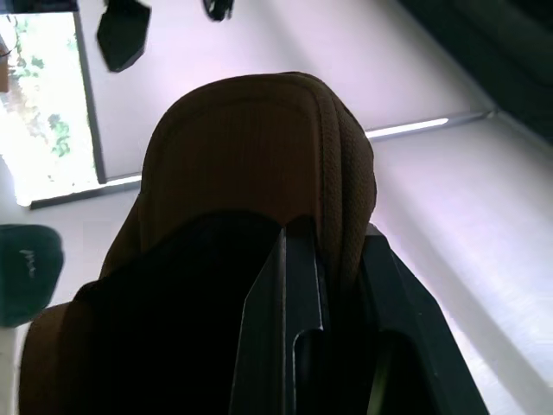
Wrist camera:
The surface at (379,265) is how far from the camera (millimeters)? 69 mm
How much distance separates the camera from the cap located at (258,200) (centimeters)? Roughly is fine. 13 cm
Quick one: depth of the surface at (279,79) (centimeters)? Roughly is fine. 11 cm
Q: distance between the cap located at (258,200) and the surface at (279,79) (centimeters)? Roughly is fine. 4 cm
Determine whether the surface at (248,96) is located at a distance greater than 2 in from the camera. yes
